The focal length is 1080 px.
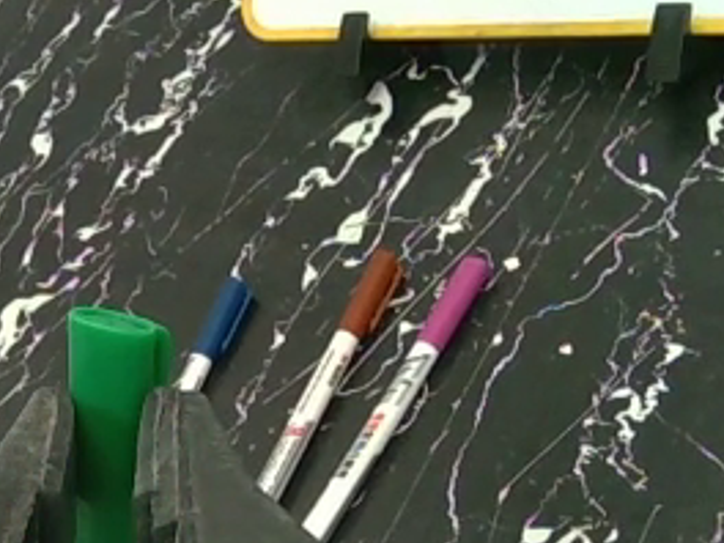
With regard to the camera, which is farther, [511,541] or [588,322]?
[588,322]

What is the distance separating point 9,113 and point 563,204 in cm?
38.4

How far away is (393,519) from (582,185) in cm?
15.9

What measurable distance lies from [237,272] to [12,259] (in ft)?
0.504

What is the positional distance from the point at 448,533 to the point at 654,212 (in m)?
0.148

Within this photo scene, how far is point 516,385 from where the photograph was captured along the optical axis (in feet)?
1.346

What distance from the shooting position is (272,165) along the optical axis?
541 mm

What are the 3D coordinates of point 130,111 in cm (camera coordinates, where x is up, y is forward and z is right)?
(9.4, 62.0, -13.5)

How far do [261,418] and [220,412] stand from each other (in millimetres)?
21

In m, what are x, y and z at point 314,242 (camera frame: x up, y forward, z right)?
(0.013, 0.495, -0.023)

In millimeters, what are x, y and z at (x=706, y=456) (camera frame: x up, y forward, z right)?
(-60, 368, 109)

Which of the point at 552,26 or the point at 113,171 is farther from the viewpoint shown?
the point at 113,171

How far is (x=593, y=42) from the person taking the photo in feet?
1.660

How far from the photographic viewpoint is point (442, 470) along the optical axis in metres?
0.400

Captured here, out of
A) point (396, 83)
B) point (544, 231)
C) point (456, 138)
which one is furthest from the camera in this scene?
point (396, 83)

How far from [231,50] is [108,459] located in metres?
0.499

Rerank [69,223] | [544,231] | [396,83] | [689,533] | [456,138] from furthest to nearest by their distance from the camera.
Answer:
1. [69,223]
2. [396,83]
3. [456,138]
4. [544,231]
5. [689,533]

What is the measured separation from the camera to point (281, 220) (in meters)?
0.513

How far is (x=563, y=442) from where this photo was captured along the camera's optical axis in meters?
0.389

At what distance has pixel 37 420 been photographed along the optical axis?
4.76 inches

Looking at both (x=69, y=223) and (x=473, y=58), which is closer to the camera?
(x=473, y=58)

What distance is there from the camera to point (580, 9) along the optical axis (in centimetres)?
47.2

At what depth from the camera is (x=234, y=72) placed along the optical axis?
0.602 meters
